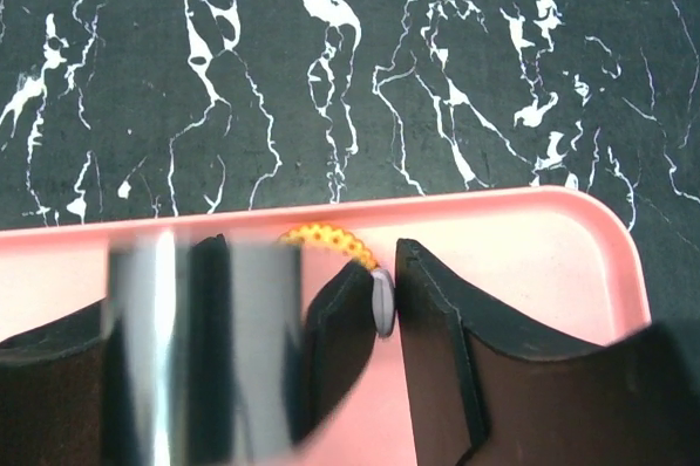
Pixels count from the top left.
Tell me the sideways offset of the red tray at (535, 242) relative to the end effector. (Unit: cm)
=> 9.2 centimeters to the right or so.
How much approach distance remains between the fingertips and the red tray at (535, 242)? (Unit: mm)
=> Around 35 millimeters to go.
